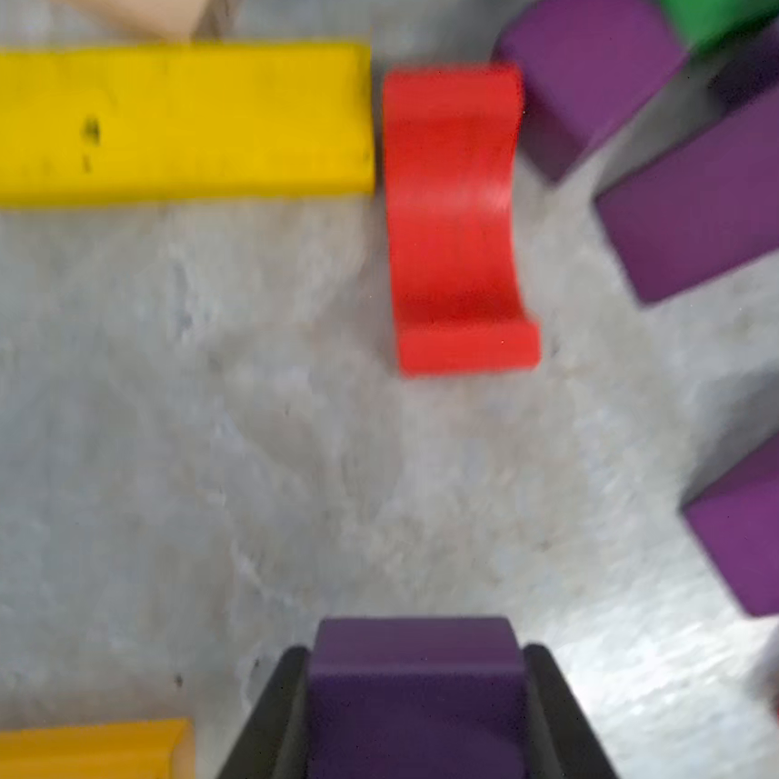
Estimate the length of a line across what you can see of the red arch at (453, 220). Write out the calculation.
Actual size ≈ 2.7 cm
Edges: (387, 225), (510, 217)
Apparent size = √((510 − 387)² + (225 − 217)²) = 123 px
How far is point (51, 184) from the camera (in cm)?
13.1
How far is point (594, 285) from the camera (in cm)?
14.9
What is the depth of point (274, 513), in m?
0.14
